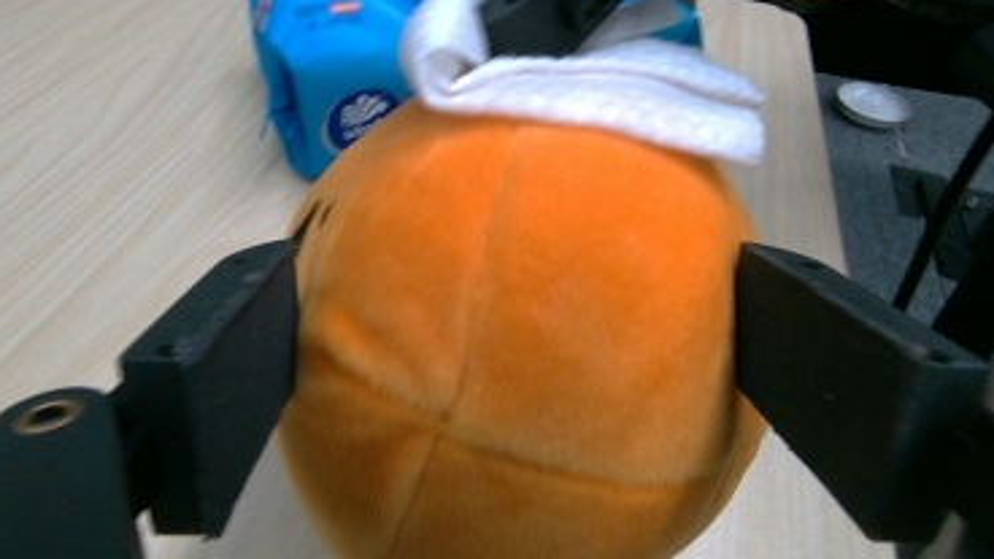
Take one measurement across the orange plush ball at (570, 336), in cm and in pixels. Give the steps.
True size ≈ 6.6 cm
Edges: (299, 326), (731, 343)
Apparent size = √((731 − 299)² + (343 − 326)²) = 432 px
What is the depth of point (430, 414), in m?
0.08
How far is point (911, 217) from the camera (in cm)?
121.9
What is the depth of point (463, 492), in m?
0.08
